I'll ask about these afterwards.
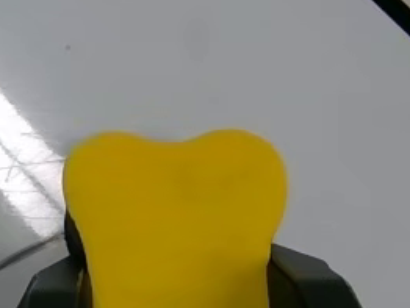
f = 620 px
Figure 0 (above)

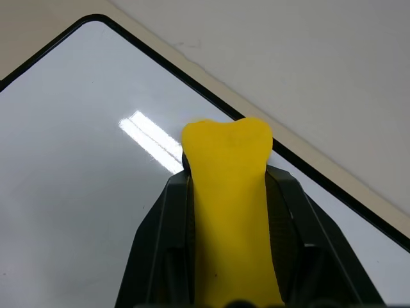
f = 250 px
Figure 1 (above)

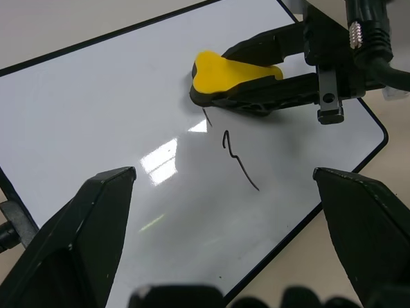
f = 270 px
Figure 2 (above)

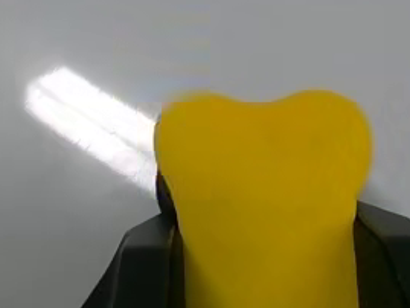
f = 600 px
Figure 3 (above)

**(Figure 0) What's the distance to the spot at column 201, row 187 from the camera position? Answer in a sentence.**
Measured from the camera, the spot at column 201, row 187 is 9.7 cm away.

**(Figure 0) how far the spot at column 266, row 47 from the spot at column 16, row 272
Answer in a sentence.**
The Euclidean distance from the spot at column 266, row 47 to the spot at column 16, row 272 measures 6.6 cm.

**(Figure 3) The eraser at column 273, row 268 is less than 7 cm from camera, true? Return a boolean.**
False

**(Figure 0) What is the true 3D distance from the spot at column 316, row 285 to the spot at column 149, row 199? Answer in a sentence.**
The direct distance between the spot at column 316, row 285 and the spot at column 149, row 199 works out to 2.8 cm.

